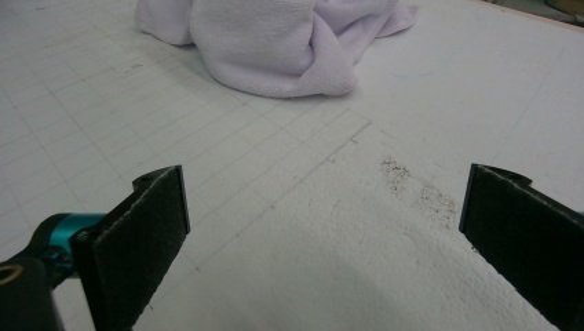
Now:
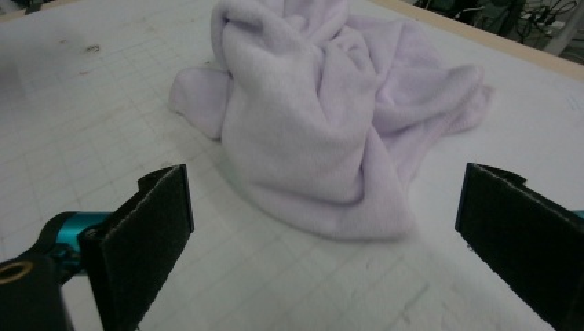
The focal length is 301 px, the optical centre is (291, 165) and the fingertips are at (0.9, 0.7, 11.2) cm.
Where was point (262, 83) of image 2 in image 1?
out of view
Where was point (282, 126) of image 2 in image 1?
out of view
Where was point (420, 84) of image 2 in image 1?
out of view
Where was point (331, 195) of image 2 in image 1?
[287, 59]
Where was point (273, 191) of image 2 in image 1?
[238, 66]
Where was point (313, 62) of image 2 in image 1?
out of view
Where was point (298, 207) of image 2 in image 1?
[260, 79]
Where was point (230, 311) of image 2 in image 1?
[207, 149]
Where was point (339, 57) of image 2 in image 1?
out of view
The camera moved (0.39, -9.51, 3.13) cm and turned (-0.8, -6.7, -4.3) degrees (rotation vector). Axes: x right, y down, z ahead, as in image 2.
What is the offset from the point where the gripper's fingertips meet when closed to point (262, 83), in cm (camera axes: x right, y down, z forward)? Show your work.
Match in image 1: out of view, so can't triangulate
Estimated depth ≈ 17.9 cm
Right of the camera = (x - centre x) * depth / focal length = (262 - 291) * 17.9 / 301 = -1.7 cm
Down from the camera = (y - centre y) * depth / focal length = (83 - 165) * 17.9 / 301 = -4.9 cm
From the fingertips = (right, down, depth) - fingertips = (-1.7, -4.9, 17.9) - (0.9, 0.7, 11.2) = (-2.6, -5.6, 6.7) cm
Between the fingers? no
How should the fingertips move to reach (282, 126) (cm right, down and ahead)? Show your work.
Match in image 1: out of view, so can't triangulate
Estimated depth ≈ 17.6 cm
Right of the camera = (x - centre x) * depth / focal length = (282 - 291) * 17.6 / 301 = -0.5 cm
Down from the camera = (y - centre y) * depth / focal length = (126 - 165) * 17.6 / 301 = -2.3 cm
From the fingertips = (right, down, depth) - fingertips = (-0.5, -2.3, 17.6) - (0.9, 0.7, 11.2) = (-1.4, -3.0, 6.4) cm
Between the fingers? no
